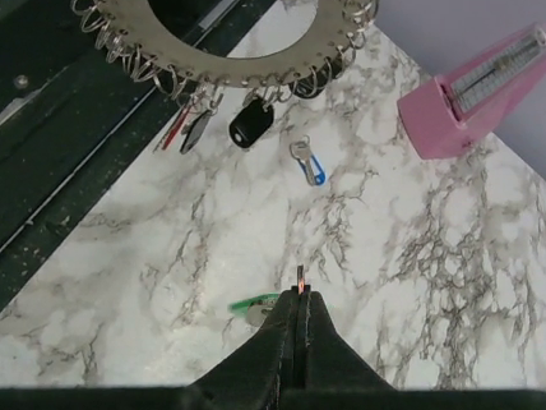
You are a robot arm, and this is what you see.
Prompt: Which is at a greater distance from the camera, pixel (435, 130) or pixel (356, 262)?
Response: Pixel (435, 130).

Prompt: Which is at a greater distance from the camera, pixel (388, 147) or pixel (459, 49)?
Response: Pixel (459, 49).

Prompt: Which is at a greater distance from the camera, pixel (484, 363) or pixel (366, 75)?
Response: Pixel (366, 75).

Prompt: How far away from the viewer does pixel (449, 192) sit, in centimetres?
Response: Around 65.8 centimetres.

Prompt: Compute the norm of the vector from pixel (459, 49) to pixel (366, 75). Report lengths in centimetres.
Response: Around 17.8 centimetres.

